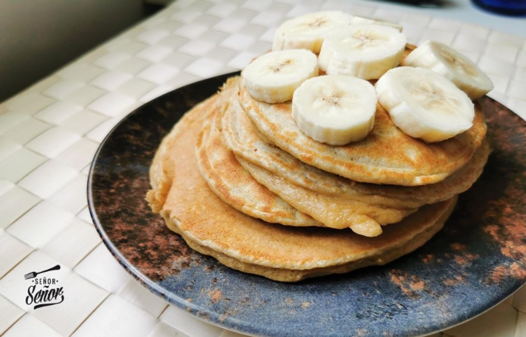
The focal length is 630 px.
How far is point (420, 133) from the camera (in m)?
0.219
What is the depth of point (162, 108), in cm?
30.6
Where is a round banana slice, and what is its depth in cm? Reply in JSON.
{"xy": [425, 103], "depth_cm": 22.1}
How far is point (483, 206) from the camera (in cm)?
24.8
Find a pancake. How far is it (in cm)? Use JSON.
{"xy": [260, 234], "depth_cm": 23.1}
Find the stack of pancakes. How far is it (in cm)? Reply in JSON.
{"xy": [304, 187], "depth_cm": 22.6}
